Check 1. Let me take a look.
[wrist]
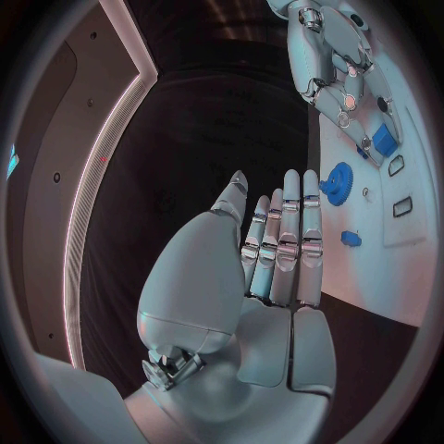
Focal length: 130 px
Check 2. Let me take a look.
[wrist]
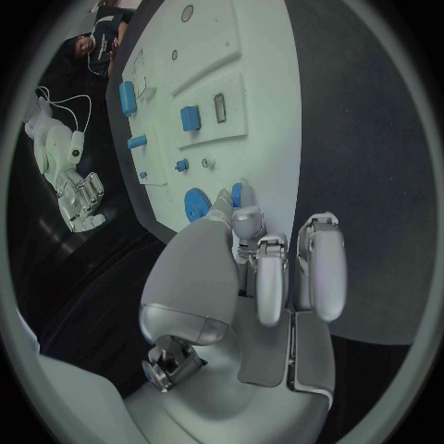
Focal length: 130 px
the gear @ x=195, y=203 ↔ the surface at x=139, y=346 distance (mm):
505
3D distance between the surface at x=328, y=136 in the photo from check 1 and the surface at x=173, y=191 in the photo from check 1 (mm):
647
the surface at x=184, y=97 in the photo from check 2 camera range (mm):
129
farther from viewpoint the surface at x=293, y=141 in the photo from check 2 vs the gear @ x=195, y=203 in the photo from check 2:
gear @ x=195, y=203 in the photo from check 2
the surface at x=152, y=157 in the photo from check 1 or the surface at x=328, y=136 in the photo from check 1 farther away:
surface at x=152, y=157 in the photo from check 1
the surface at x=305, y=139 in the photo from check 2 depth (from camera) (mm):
91
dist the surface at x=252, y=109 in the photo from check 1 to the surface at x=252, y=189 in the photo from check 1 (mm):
418
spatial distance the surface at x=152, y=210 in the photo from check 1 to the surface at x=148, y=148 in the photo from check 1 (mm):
388
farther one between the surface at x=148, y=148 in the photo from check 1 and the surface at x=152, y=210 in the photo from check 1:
surface at x=148, y=148 in the photo from check 1
